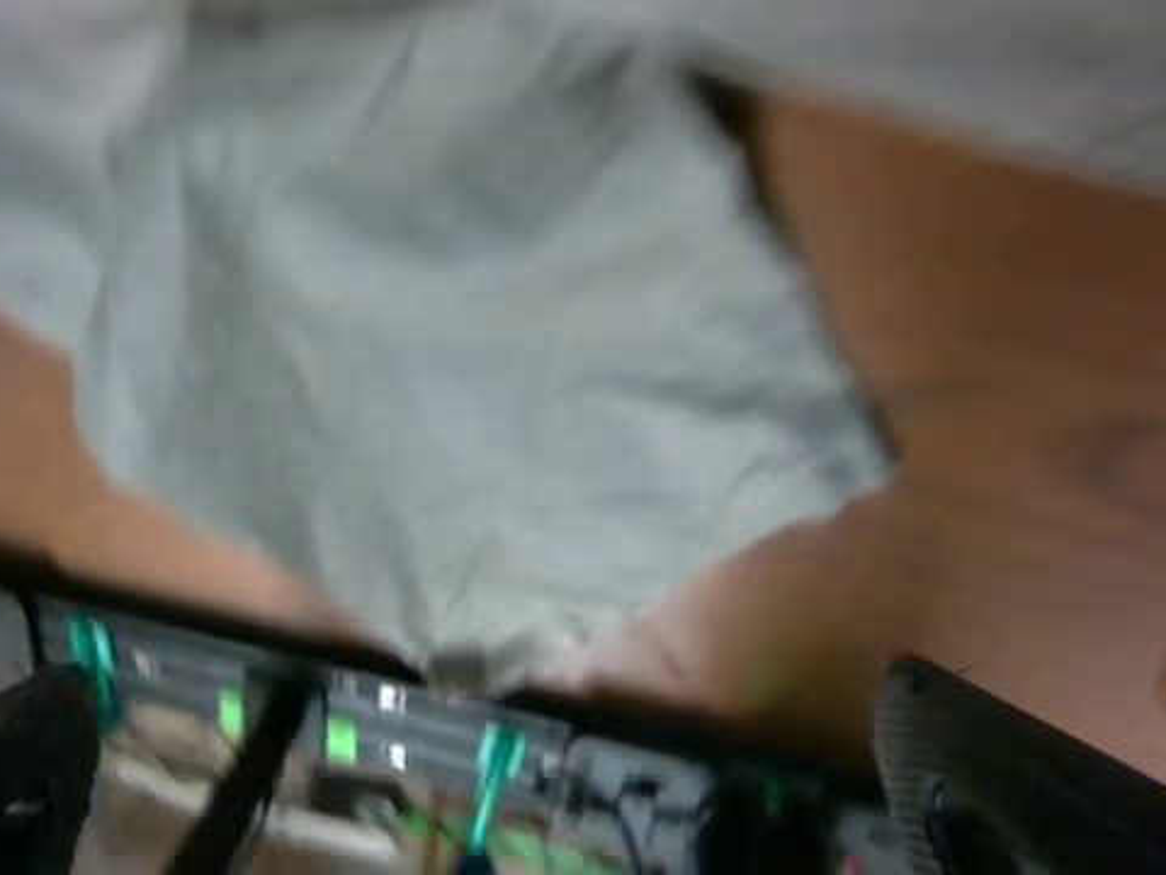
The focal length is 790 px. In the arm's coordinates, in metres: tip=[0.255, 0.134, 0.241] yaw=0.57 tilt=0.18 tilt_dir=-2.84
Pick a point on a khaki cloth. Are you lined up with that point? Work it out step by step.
Khaki cloth: pixel (436, 317)
Where the gripper would land: (587, 293)
Offset right in the picture ≈ -0.064 m
Offset up in the picture ≈ -0.013 m
Picture right, in the arm's axes = (cos(yaw), sin(yaw)) = (cos(0.57), sin(0.57)) = (0.842, 0.540)
Picture up, in the arm's axes = (-sin(yaw), cos(yaw)) = (-0.540, 0.842)
Move = offset right × picture right + offset up × picture up = -0.064 × (0.842, 0.540) + (-0.013) × (-0.540, 0.842) = (-0.047, -0.046) m
Target = tip + move = (0.255, 0.134) + (-0.047, -0.046) = (0.208, 0.088) m
Distance to move = √((-0.047)² + (-0.046)²) = 0.066 m
Lined up (within 0.02 m)? 0.066 ≥ 0.02, so no
